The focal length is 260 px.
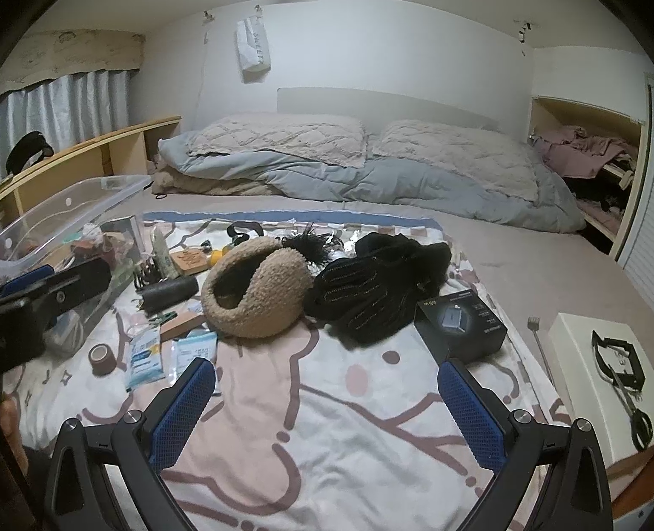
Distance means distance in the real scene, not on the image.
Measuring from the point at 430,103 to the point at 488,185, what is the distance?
0.591m

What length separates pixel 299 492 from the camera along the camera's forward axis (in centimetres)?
17.0

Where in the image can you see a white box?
(594,375)

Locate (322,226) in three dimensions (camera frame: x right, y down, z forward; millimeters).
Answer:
(-11, -93, 613)

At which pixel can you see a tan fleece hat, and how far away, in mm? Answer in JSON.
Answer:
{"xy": [253, 286], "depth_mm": 317}

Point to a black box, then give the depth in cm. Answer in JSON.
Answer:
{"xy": [462, 328], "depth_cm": 29.7}

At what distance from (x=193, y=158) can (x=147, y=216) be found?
12.47 inches

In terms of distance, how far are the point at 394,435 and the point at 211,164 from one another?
0.948m

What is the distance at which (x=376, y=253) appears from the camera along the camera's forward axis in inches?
15.03

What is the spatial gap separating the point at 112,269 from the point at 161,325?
0.183 metres

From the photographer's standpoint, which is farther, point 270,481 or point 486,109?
point 486,109

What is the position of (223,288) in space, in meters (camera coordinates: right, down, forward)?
(-0.146, 0.031, 0.349)

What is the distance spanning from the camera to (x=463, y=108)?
1.064m

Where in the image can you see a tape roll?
(102,358)

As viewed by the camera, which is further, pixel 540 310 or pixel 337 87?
pixel 337 87

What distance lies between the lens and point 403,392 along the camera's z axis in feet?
0.890

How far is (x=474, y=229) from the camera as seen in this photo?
716 mm

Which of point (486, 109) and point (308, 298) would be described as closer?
point (308, 298)

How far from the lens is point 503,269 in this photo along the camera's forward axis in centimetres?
52.1

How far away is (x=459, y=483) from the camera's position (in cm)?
16.3

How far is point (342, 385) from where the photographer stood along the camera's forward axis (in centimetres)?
28.1
